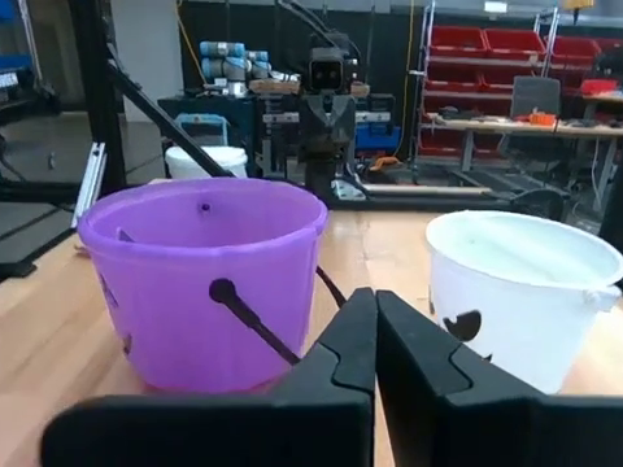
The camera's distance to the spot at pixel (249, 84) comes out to 2.76m.
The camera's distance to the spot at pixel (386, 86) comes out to 4.21m.
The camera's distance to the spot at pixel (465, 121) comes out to 3.19m.
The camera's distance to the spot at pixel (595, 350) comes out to 0.38m.
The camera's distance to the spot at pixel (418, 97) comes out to 4.13m.
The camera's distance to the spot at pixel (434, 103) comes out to 4.15m.
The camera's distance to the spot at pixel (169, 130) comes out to 0.72m.
